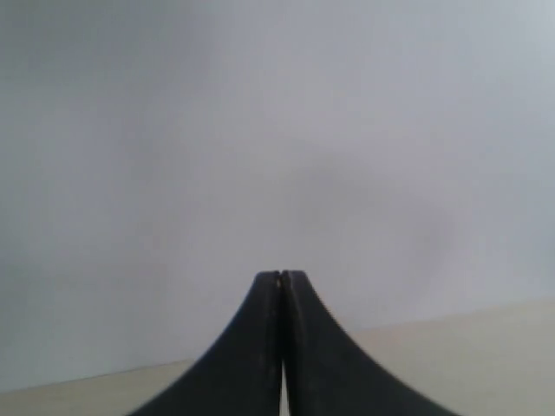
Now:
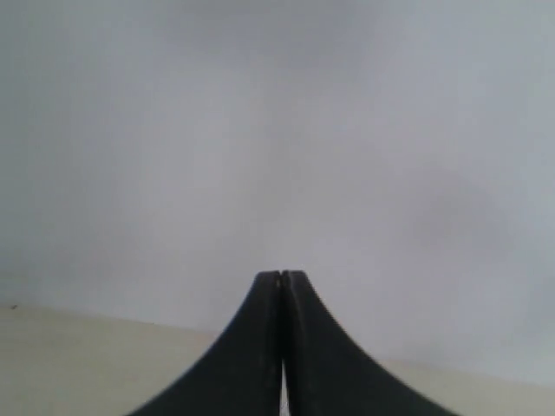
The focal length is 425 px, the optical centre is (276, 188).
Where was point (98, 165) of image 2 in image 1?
out of view
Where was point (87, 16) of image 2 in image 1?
out of view
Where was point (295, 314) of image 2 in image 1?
on the gripper
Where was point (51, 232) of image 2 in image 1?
out of view
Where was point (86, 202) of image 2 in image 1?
out of view
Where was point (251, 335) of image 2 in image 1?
on the gripper
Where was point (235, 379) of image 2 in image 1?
on the gripper
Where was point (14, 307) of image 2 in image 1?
out of view
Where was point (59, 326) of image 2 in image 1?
out of view
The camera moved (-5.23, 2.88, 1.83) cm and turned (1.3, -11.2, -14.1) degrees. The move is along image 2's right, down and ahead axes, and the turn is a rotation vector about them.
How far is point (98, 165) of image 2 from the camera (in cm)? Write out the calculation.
In image 1: out of view, so can't triangulate
Depth ≈ 56.7 cm
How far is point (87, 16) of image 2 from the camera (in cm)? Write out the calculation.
In image 1: out of view, so can't triangulate
Depth ≈ 51.4 cm
